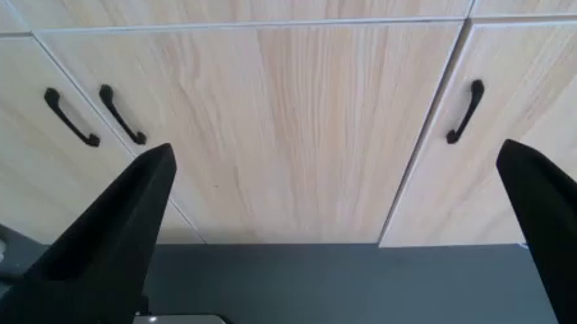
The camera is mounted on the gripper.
**Is point column 238, row 109 or is point column 38, row 212 the farther one from the camera? Tell me briefly.**
point column 38, row 212

**At what distance from the camera does point column 266, row 172 appear? (in metres) Tell me briefly.**
The depth is 0.776 m.

**Please estimate how far point column 266, row 172 lies from point column 238, row 109. (in metres) Tell me briefly.**
Estimated: 0.211 m.

**How far away from the viewer does point column 21, row 254 sit? (in metres) Tell me briefly.**
Somewhere near 1.136 m.

**please estimate depth for point column 1, row 146
(in metres) Tell me briefly.**
Roughly 0.702 m.

**Is point column 379, row 197 or point column 178, row 72 the nearer one? Tell me briefly.**
The closer one is point column 178, row 72.

**how far is point column 21, row 254 from point column 379, row 197 in real life
(in metres) Tell me briefly.**
Best guess: 0.967 m.

